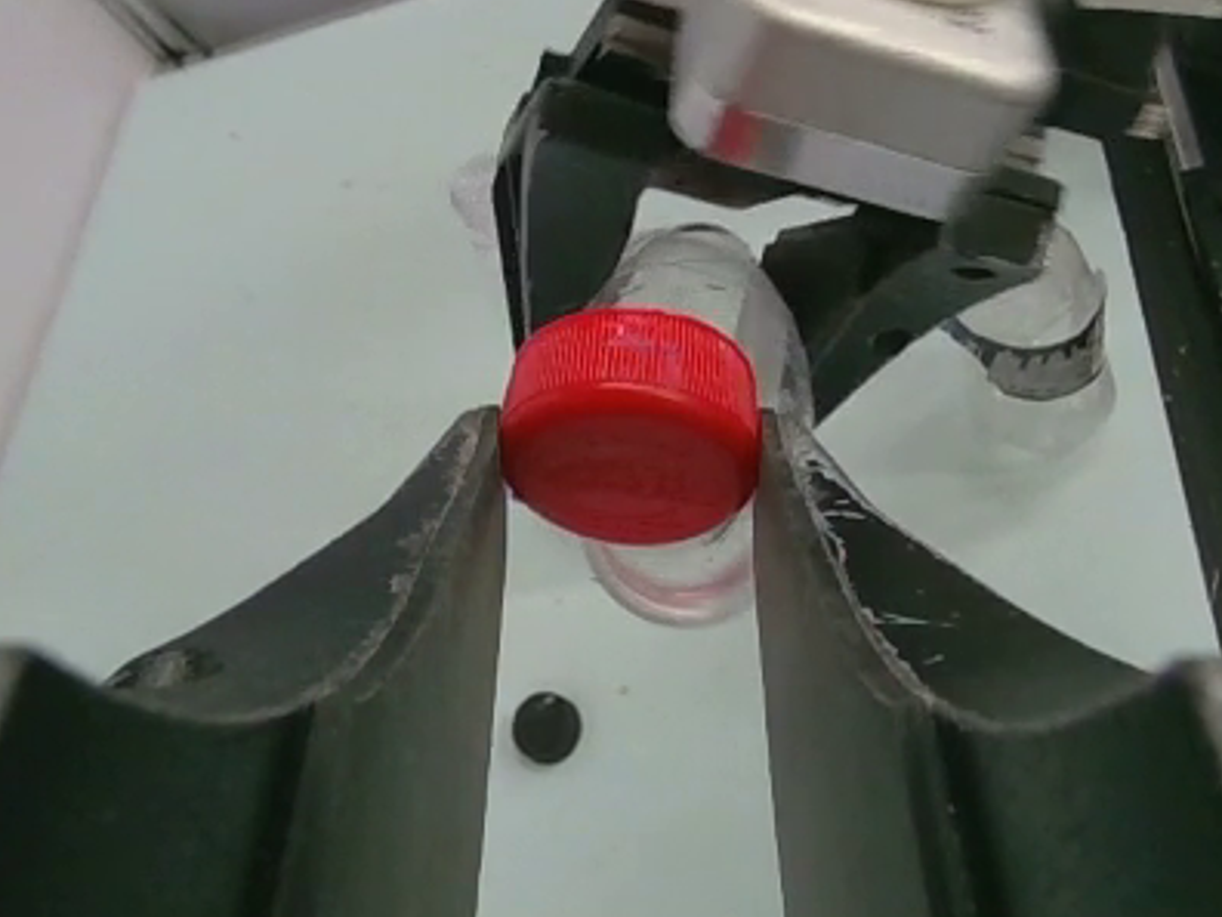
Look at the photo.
Query: Tallying items from right to left across the image, does the red cap near <627, 406> get tallied before the bottle near <1047, 390>?
Result: no
Query: Viewing this image upside down (turned, not mirrored), which side of the bottle near <1047, 390> is the red cap near <627, 406> on, left or right?
Result: right
